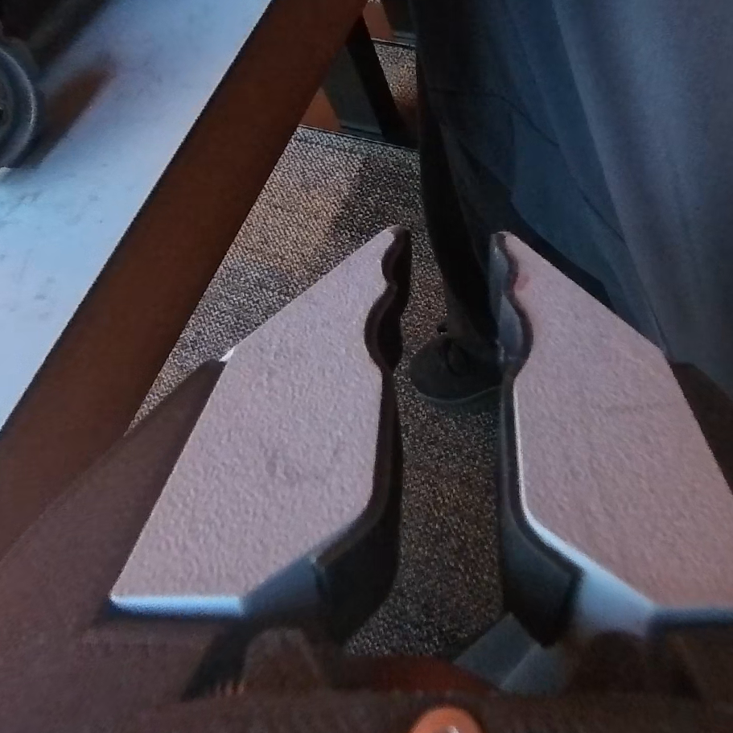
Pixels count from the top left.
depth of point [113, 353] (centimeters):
15.2
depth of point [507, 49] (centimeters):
25.2
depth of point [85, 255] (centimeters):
14.7
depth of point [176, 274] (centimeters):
15.9
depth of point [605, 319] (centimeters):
10.0
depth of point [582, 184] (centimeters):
24.1
